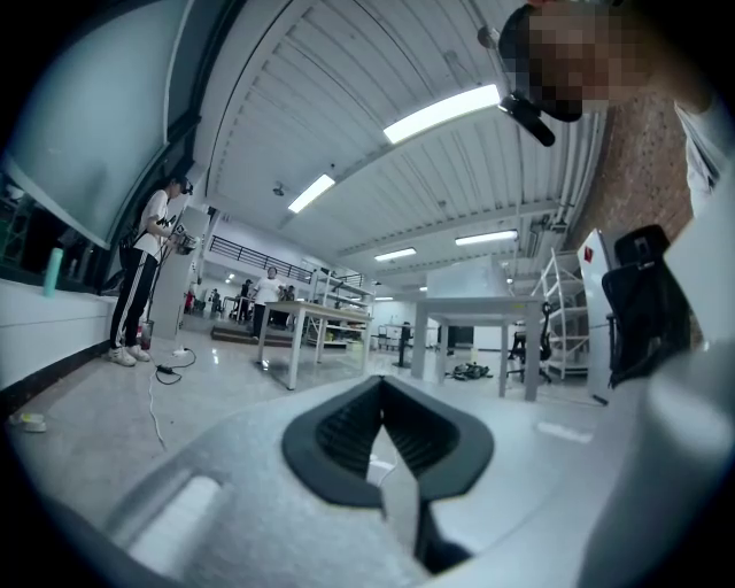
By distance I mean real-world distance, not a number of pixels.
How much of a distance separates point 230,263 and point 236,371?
15.948 ft

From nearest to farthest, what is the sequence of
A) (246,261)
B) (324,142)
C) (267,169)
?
(324,142) < (267,169) < (246,261)

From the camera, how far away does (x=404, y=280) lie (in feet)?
17.15

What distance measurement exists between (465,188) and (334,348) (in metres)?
4.15

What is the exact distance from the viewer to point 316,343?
3.82 metres

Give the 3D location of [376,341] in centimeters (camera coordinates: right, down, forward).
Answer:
(6.1, 139.3, 466.9)

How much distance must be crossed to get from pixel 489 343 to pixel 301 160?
7847 mm

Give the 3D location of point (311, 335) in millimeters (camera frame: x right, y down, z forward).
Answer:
(-1478, 1064, 3923)

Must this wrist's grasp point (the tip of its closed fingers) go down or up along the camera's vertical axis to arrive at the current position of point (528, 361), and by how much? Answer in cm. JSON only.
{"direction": "down", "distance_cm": 21.9}

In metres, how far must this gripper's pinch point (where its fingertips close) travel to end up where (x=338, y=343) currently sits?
4.30

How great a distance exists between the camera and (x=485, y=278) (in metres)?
0.77

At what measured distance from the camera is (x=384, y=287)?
16.900 ft

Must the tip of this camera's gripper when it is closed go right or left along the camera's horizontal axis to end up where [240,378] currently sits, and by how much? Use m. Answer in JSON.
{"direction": "left", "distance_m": 1.130}

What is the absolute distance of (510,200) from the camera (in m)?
2.23

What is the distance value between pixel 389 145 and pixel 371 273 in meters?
3.59

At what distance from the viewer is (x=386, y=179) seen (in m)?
2.36

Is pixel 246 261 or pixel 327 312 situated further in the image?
pixel 246 261

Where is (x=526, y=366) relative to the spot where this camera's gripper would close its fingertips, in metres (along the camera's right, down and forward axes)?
(0.589, 0.243, 0.406)

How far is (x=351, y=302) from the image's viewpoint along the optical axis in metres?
4.41

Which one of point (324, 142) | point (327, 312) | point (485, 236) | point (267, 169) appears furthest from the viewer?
point (485, 236)

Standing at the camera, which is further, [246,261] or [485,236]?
[246,261]

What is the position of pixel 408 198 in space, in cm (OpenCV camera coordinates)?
(57.6, -157.1, 268.0)

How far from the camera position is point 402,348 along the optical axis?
2.88 m

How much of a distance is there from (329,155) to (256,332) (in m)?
3.24

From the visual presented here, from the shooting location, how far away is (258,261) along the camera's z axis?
4.85 metres

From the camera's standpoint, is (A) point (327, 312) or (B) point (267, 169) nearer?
(A) point (327, 312)

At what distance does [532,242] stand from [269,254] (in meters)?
6.82
